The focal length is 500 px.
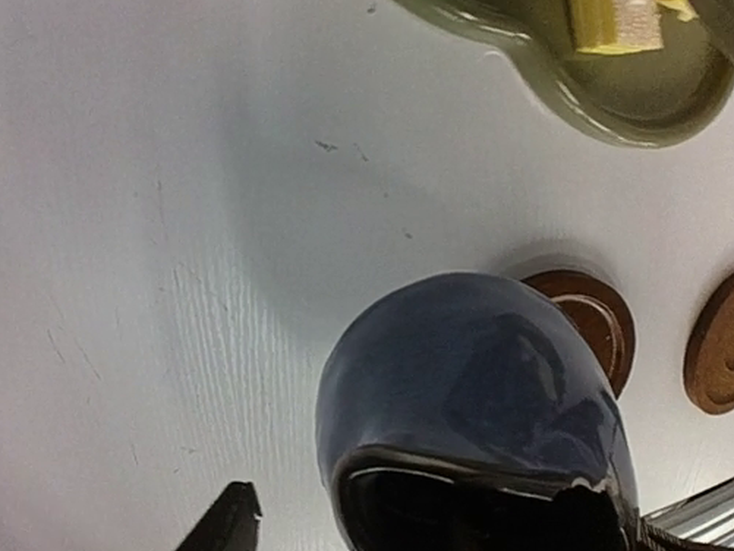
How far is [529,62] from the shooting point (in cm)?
19.6

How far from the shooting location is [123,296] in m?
0.205

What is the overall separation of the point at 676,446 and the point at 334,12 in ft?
1.169

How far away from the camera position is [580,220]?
0.234 m

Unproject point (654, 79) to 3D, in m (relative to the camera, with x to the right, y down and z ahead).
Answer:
(0.148, -0.097, 0.213)

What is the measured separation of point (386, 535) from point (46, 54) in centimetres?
21.5

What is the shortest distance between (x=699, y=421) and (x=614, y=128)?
239mm

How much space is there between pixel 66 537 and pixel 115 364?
138 mm

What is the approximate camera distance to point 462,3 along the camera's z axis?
17.9cm

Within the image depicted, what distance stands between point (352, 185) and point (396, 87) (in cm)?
4.6

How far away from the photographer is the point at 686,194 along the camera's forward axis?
243 millimetres

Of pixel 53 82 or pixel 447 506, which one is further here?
pixel 53 82

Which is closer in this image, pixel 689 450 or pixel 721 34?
pixel 721 34

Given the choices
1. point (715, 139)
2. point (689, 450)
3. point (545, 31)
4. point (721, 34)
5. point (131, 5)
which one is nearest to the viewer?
point (721, 34)

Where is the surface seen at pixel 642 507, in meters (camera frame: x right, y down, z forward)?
(0.213, 0.181, 0.319)

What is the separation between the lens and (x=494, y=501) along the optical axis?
3.29 inches

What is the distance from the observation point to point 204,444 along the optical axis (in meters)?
0.234

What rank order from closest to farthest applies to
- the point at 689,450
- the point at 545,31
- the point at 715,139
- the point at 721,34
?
the point at 721,34 < the point at 545,31 < the point at 715,139 < the point at 689,450

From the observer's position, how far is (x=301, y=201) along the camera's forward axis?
0.679ft

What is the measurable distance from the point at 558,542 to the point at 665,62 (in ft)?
0.769

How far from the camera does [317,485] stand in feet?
0.829

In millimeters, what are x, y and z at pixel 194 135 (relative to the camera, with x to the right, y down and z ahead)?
(-71, -57, 191)

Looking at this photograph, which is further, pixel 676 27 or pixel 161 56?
pixel 676 27
